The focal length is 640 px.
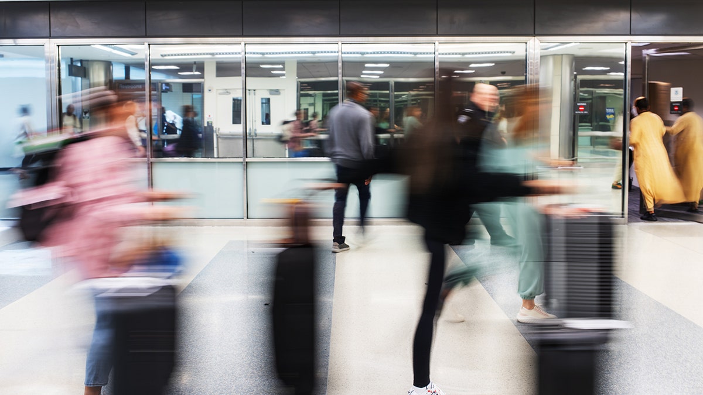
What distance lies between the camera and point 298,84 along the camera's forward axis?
9.12m

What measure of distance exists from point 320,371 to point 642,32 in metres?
7.55

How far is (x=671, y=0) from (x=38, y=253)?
29.2ft

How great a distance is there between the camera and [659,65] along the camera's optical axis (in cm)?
1030

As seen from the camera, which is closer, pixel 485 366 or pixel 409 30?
pixel 485 366

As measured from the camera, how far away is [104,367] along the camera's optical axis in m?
3.05

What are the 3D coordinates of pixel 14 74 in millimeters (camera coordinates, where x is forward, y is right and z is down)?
(9336, -4899, -1788)

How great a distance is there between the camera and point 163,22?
9.05m

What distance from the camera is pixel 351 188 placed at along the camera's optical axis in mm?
8914

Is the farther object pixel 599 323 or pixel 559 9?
pixel 559 9

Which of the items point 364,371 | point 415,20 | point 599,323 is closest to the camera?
point 599,323

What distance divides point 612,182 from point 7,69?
29.2ft

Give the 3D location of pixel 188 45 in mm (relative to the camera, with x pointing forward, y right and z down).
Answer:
(9148, -2323, -2161)

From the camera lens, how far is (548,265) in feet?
8.60

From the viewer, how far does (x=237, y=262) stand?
678cm

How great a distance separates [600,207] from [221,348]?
8.35 feet

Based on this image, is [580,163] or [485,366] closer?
[485,366]

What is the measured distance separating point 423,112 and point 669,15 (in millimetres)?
5920

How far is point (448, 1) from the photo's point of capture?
8.98 metres

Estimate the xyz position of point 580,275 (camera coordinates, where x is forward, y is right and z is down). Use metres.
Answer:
(2.58, 0.92, 0.31)

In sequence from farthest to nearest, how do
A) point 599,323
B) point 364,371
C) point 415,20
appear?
point 415,20, point 364,371, point 599,323

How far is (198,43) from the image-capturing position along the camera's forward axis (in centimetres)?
909

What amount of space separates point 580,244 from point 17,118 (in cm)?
907
